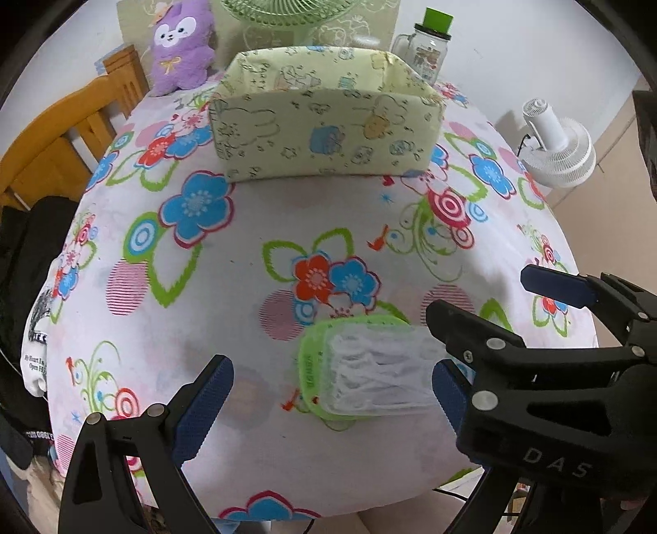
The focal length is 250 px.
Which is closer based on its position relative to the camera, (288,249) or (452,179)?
(288,249)

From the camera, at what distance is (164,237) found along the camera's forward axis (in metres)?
0.20

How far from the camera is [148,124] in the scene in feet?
0.88

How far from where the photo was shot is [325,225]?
0.22 meters

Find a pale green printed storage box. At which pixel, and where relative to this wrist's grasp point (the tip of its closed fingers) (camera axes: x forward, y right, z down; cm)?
(324, 136), offset (5.4, -0.6, -16.1)

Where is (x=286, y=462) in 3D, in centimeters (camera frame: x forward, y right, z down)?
(14.5, -3.2, 12.5)

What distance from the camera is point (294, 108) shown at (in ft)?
0.51

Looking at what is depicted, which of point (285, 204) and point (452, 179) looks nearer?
point (285, 204)

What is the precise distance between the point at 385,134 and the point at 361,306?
0.15 m

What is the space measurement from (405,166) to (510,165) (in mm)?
243

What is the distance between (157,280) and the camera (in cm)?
18.3

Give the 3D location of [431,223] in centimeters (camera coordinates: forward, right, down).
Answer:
(22.9, 9.9, -6.2)

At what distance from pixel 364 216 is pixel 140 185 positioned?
26.4 cm

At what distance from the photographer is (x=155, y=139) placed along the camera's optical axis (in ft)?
0.83

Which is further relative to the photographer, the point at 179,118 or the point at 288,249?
the point at 179,118

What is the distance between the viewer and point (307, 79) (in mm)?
236

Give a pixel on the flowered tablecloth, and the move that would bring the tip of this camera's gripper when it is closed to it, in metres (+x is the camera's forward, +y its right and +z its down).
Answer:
[246, 262], offset (0.066, -0.069, -0.054)

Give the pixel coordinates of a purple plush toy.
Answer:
(181, 44)

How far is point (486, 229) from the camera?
0.24m

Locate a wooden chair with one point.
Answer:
(59,134)

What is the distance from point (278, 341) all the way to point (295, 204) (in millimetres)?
123
